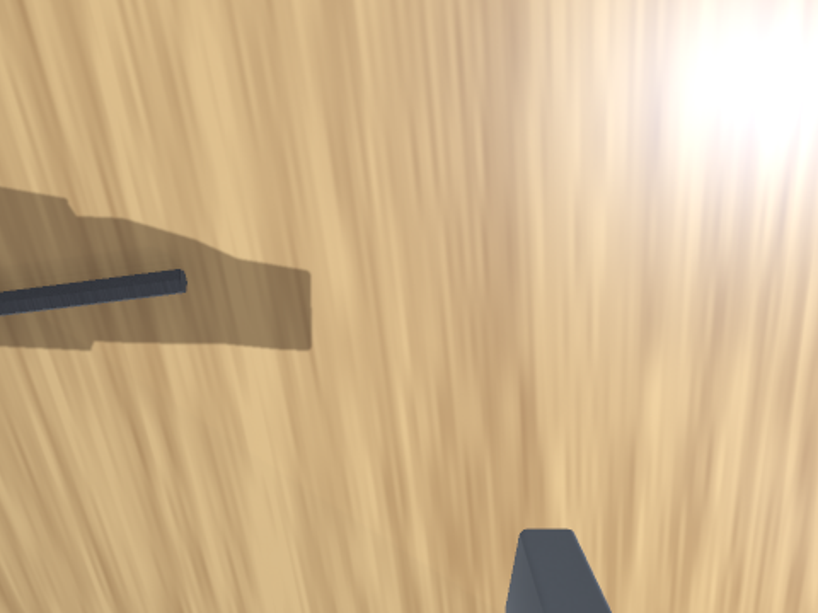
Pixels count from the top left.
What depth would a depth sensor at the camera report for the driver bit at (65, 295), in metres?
0.198 m

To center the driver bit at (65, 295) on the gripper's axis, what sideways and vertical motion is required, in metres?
0.051 m to the left, 0.010 m up

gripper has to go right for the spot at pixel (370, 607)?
yep

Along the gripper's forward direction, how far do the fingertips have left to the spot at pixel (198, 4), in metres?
0.086 m

